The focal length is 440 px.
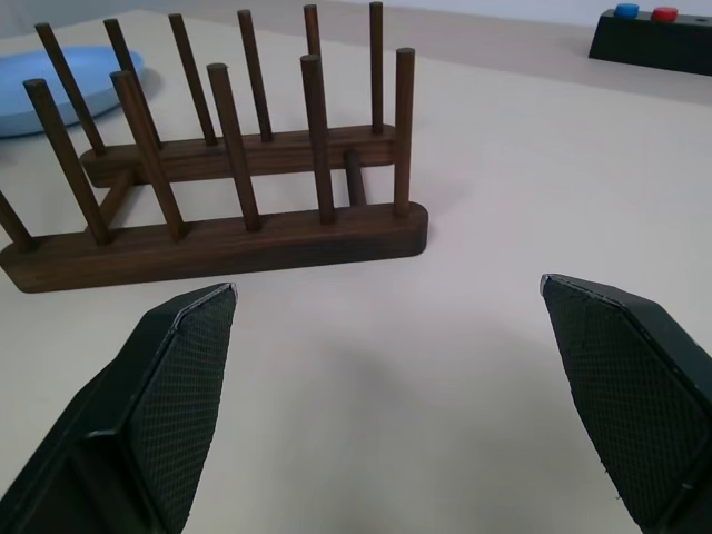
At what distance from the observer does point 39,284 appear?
0.723 feet

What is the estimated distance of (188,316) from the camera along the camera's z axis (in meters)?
0.08

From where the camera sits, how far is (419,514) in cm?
13.3

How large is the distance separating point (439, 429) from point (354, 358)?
4.3 cm

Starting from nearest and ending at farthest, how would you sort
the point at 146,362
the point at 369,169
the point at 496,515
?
1. the point at 146,362
2. the point at 496,515
3. the point at 369,169

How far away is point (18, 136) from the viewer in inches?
14.44

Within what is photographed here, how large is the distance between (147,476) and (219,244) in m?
0.17

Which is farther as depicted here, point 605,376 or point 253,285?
point 253,285

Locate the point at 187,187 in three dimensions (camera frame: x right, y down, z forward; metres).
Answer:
(-0.113, -0.055, 0.304)

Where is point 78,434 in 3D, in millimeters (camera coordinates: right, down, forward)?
(-34, 21, 55)

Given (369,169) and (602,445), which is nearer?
(602,445)

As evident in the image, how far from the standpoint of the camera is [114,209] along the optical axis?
270 millimetres

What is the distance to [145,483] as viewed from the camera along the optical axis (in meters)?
0.06

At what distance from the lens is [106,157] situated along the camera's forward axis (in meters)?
0.29

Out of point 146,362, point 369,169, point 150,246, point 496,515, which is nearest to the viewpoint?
point 146,362

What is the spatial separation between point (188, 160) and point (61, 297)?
0.407 feet

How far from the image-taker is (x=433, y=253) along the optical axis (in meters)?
0.23

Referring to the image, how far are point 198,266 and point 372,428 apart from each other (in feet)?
0.40

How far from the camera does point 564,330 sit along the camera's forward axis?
0.305 ft

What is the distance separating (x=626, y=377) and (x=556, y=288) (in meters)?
0.03

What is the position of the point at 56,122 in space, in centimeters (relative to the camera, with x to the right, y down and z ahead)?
(-12.4, -6.1, 18.4)

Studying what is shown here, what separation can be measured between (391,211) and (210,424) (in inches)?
6.27
